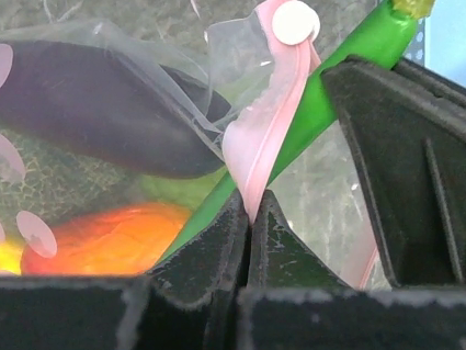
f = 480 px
### Advancing 5 cm: do the gripper fingertips pass the thin long green vegetable at (x=378, y=40)?
Yep

### In terms of the image's left and right, which way does the thin long green vegetable at (x=378, y=40) go to reach the purple eggplant at (x=69, y=93)?
Left

### Compared to the purple eggplant at (x=69, y=93), is the thin long green vegetable at (x=378, y=40) down or up on screen?
Up

